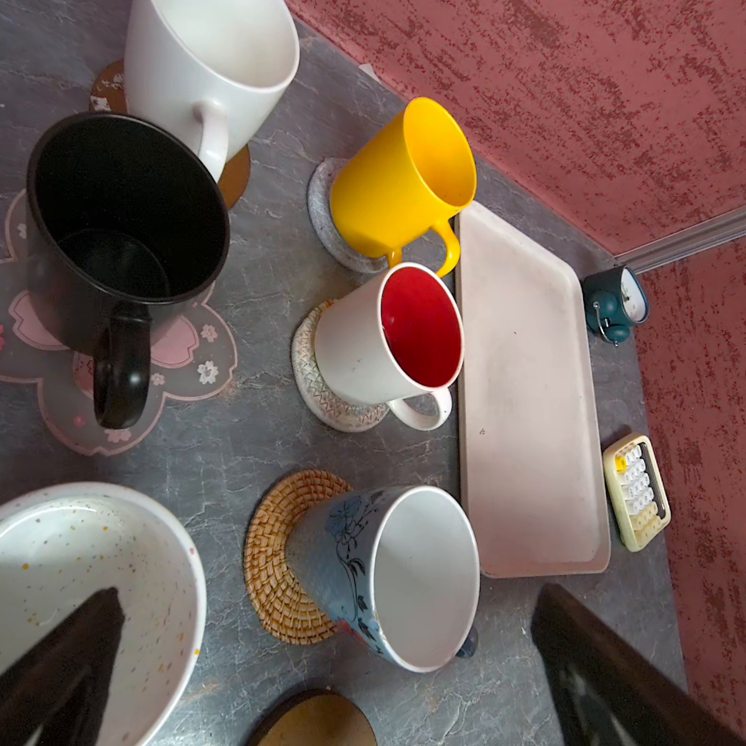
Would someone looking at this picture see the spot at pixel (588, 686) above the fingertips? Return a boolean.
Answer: False.
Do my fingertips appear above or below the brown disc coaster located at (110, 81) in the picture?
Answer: Below.
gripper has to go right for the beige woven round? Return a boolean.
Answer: False
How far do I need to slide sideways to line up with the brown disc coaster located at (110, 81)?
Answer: Left by 5.4in.
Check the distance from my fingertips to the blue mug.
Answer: Approximately 7.7in.
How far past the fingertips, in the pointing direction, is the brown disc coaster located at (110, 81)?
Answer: Approximately 10.4in.
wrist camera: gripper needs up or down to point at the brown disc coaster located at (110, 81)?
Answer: Up.
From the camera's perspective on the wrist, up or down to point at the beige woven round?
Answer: Down.
